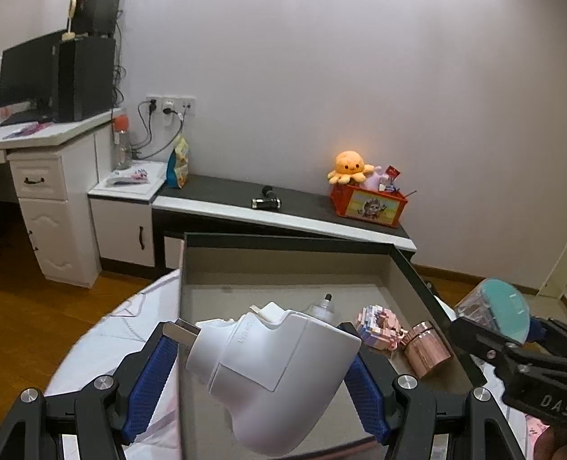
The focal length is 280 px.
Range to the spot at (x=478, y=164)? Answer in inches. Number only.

54.0

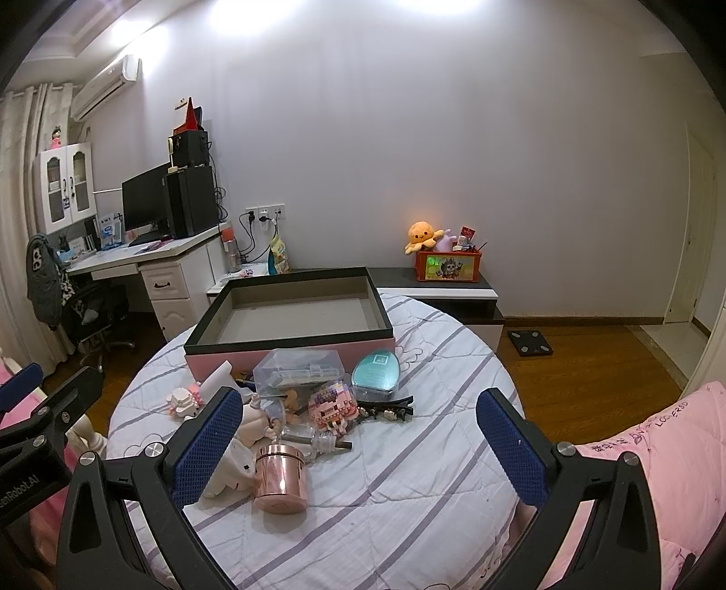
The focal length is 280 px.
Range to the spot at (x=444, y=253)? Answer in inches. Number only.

51.9

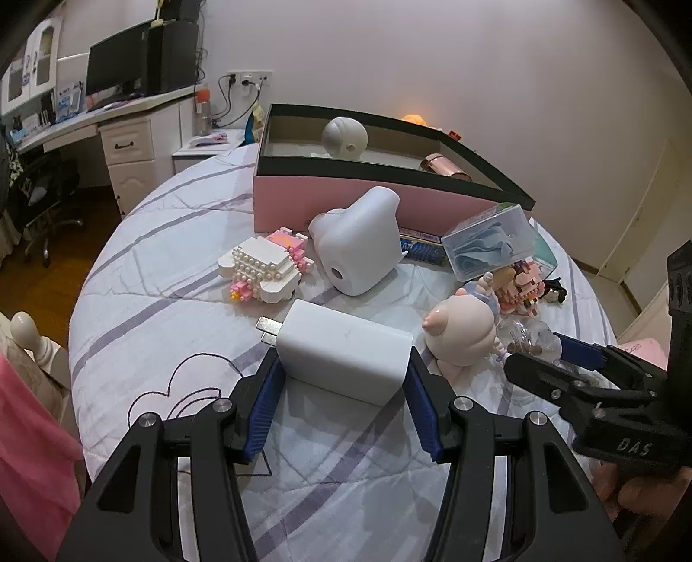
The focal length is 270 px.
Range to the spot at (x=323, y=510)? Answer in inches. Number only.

3.0

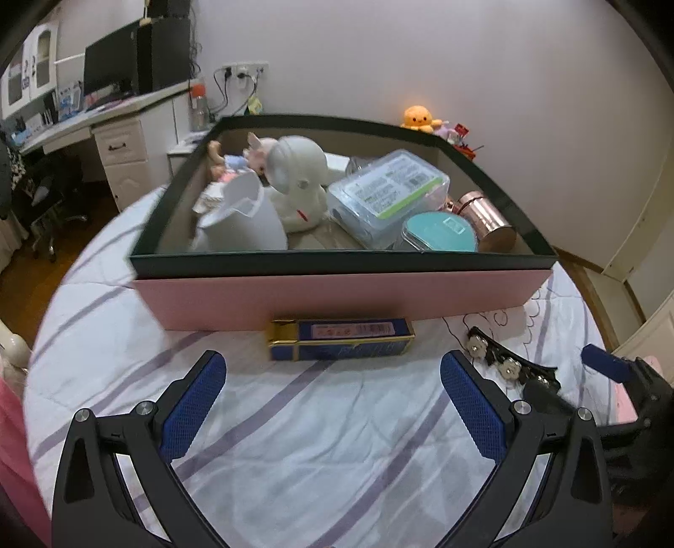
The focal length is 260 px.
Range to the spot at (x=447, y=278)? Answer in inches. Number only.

5.2

